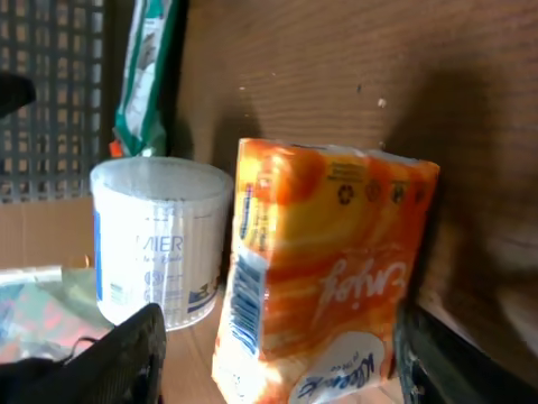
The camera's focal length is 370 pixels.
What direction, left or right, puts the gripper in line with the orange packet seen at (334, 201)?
right

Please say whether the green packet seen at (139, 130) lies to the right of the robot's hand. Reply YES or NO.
NO.

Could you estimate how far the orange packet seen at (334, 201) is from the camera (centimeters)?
8.3

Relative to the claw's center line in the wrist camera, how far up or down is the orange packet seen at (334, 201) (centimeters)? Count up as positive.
3.7

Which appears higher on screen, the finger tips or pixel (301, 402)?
The finger tips.

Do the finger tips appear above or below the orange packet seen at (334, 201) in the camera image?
Below.

